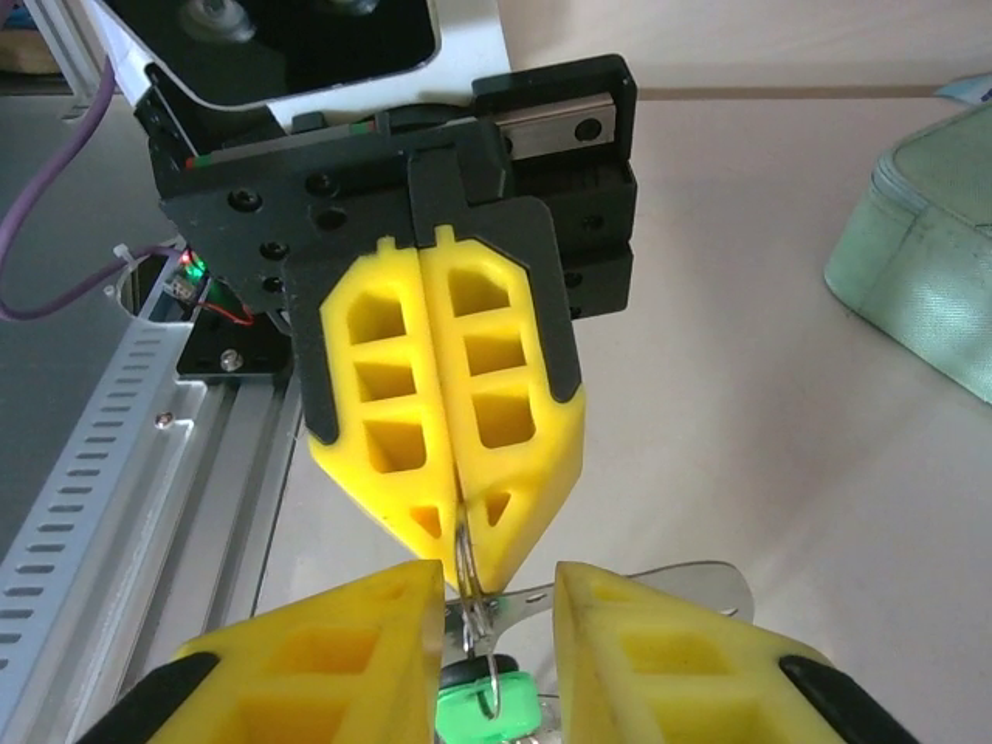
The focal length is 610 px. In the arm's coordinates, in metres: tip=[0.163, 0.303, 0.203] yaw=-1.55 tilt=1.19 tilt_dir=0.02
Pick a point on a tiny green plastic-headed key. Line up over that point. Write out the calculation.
Tiny green plastic-headed key: pixel (462, 721)
Spot straight below the gripper: (500, 611)
Gap right in the picture ≈ -0.007 m
Gap up in the picture ≈ -0.012 m
Picture right, in the arm's axes = (cos(yaw), sin(yaw)) = (cos(-1.55), sin(-1.55)) = (0.021, -1.000)
Picture up, in the arm's axes = (-sin(yaw), cos(yaw)) = (1.000, 0.021)
Move = gap right · picture right + gap up · picture up = -0.007 · (0.021, -1.000) + (-0.012) · (1.000, 0.021) = (-0.012, 0.007) m
Target = tip + move = (0.163, 0.303) + (-0.012, 0.007) = (0.151, 0.310) m
Distance to move = √((-0.012)² + 0.007²) = 0.014 m
Lined up before moving (within 0.02 m)? 0.014 < 0.02, so yes
